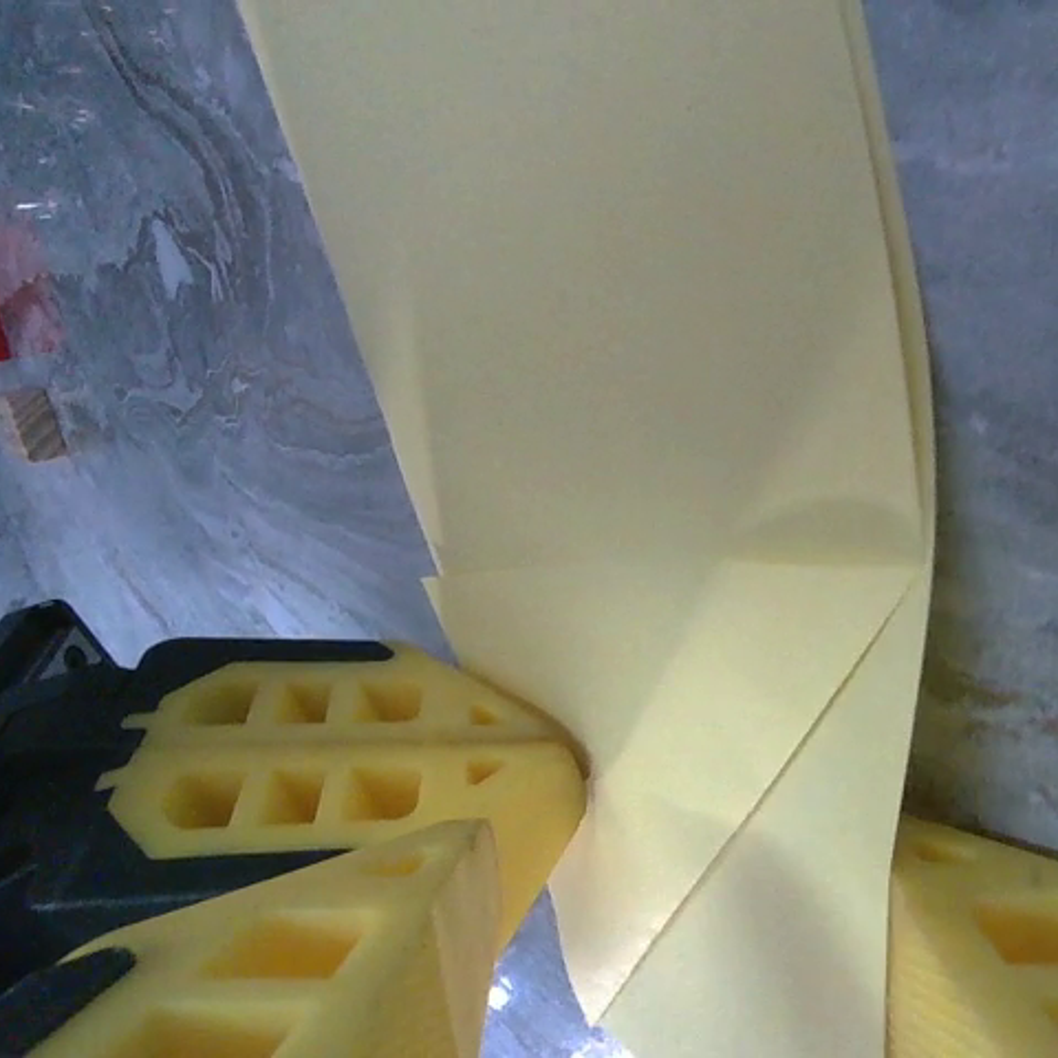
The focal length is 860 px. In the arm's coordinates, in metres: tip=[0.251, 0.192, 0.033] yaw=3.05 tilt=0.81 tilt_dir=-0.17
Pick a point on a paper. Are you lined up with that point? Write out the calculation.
Paper: pixel (605, 230)
Spot straight below the gripper: (772, 782)
Gap right in the picture ~ -0.025 m
Gap up in the picture ~ 0.063 m
Picture right, in the arm's axes = (cos(yaw), sin(yaw)) = (cos(3.05), sin(3.05)) = (-0.996, 0.091)
Picture up, in the arm's axes = (-sin(yaw), cos(yaw)) = (-0.091, -0.996)
Move = gap right * picture right + gap up * picture up = -0.025 * (-0.996, 0.091) + 0.063 * (-0.091, -0.996) = (0.019, -0.065) m
Target = tip + move = (0.251, 0.192) + (0.019, -0.065) = (0.270, 0.127) m
Distance to move = sqrt(0.019**2 + (-0.065)**2) = 0.068 m
Lined up (within 0.02 m)? 0.068 >= 0.02, so no
